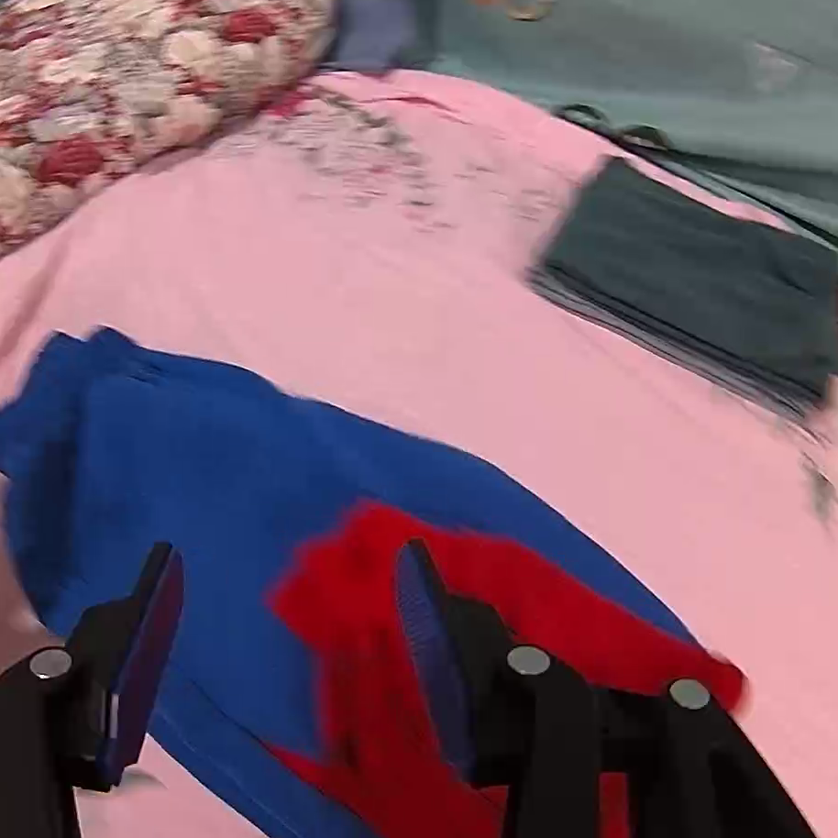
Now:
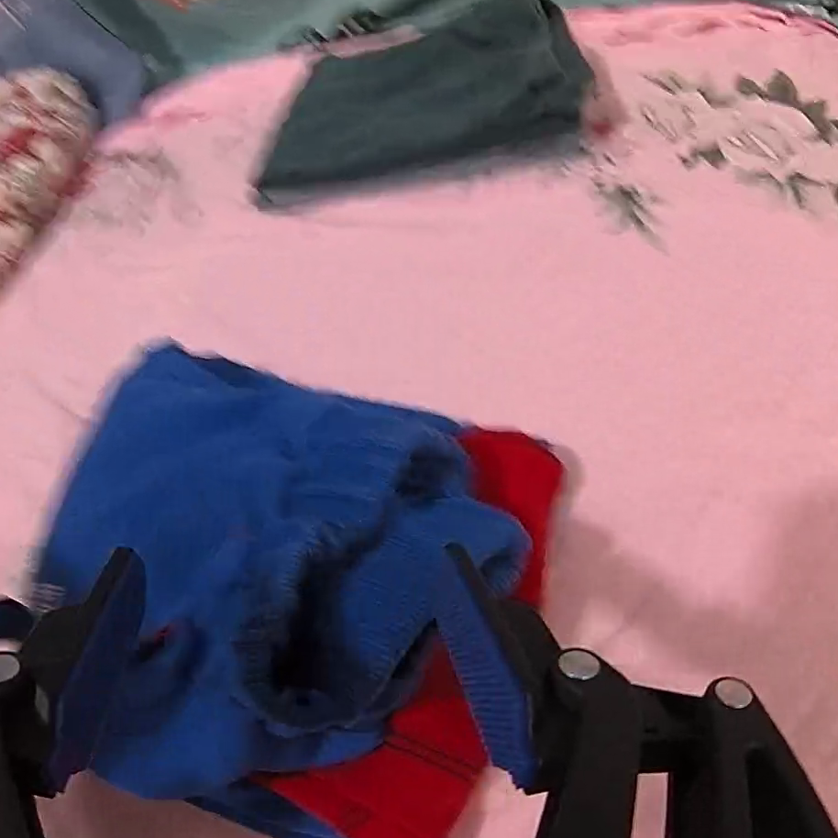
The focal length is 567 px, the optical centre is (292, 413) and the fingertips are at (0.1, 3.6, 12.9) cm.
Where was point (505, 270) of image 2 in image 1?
[733, 496]
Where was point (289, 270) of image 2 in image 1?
[551, 368]
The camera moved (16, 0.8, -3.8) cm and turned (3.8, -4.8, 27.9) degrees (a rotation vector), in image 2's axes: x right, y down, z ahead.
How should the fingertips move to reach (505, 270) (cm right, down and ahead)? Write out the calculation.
In image 1: (733, 496)
Lens distortion: too large to triangulate
Depth by eye ~ 26.1 cm
Right of the camera ~ 10.6 cm
Down from the camera ~ -7.1 cm
Offset = (right, down, depth) - fingertips = (10.6, -7.1, 26.1) - (0.1, 3.6, 12.9) = (10.5, -10.7, 13.2) cm
Between the fingers? no
